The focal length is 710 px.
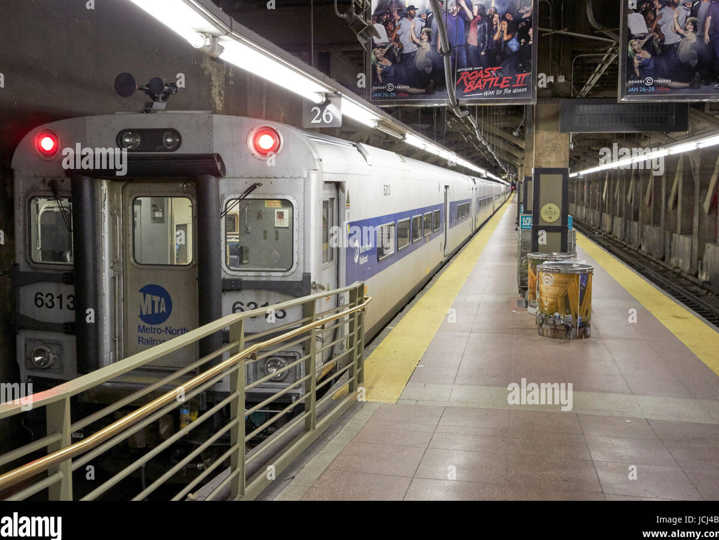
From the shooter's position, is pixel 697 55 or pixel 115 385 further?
pixel 697 55

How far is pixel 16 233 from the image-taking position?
6448mm

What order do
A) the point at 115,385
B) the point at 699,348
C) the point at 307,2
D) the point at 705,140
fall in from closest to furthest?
the point at 115,385
the point at 699,348
the point at 705,140
the point at 307,2

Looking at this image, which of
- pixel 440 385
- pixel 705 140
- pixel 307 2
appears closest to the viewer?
pixel 440 385

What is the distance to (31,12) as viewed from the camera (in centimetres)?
796

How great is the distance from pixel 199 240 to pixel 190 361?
3.65 feet

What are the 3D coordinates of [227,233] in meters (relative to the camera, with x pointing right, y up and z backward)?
(-1.15, 0.32, -6.19)

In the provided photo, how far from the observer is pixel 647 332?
968 centimetres

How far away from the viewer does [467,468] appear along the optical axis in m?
4.97

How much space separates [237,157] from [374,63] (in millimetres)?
4658

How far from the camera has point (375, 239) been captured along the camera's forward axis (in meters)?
9.08

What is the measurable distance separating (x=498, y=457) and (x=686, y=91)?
6.68 metres

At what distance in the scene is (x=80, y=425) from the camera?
9.32 ft

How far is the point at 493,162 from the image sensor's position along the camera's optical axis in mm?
55570

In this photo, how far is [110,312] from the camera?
20.4 feet

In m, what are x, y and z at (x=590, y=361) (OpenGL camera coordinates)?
(2.67, -1.05, -8.19)

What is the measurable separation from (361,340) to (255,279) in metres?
1.27

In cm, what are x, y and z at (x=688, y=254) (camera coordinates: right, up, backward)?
(891, 42, -1915)

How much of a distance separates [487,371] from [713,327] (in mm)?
4121

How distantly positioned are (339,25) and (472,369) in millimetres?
8129

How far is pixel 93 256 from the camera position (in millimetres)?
6090

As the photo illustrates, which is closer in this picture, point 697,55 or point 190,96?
point 697,55

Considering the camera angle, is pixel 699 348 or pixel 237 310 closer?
pixel 237 310
